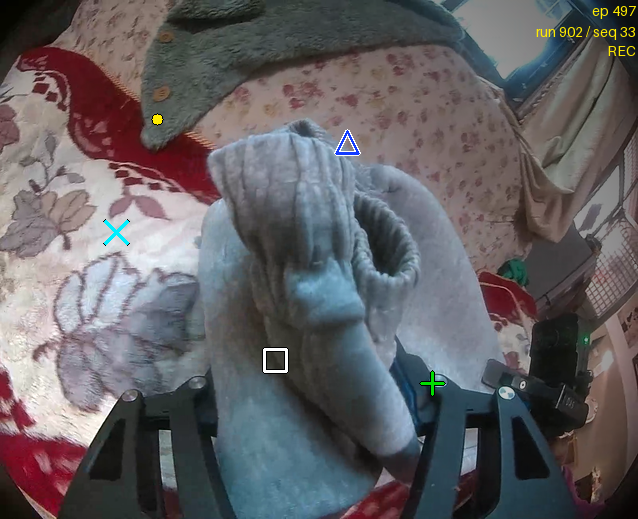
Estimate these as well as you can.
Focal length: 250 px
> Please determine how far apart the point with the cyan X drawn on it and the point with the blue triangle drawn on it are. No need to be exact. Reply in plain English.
Looks like 38 cm.
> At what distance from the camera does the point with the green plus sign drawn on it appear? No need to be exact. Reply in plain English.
7 cm from the camera.
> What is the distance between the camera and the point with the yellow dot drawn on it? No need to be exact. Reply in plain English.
Around 26 cm.
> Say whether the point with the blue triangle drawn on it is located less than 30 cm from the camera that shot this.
no
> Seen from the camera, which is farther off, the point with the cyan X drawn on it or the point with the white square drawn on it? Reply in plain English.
The point with the cyan X drawn on it, it's more distant.
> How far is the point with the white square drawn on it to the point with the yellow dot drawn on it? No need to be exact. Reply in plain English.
Straight line: 38 cm.
